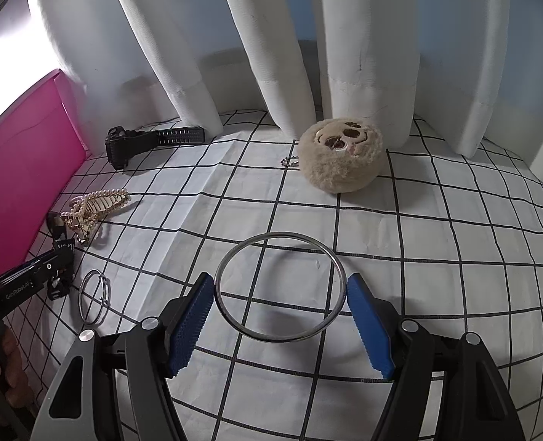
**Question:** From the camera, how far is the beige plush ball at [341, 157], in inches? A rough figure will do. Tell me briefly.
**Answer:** Looks like 6 in.

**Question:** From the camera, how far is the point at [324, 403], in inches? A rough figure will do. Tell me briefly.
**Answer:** Looks like 4 in.

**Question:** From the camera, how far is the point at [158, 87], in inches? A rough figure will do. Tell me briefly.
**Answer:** Looks like 11 in.

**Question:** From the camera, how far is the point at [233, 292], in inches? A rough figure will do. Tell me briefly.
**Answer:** Looks like 6 in.

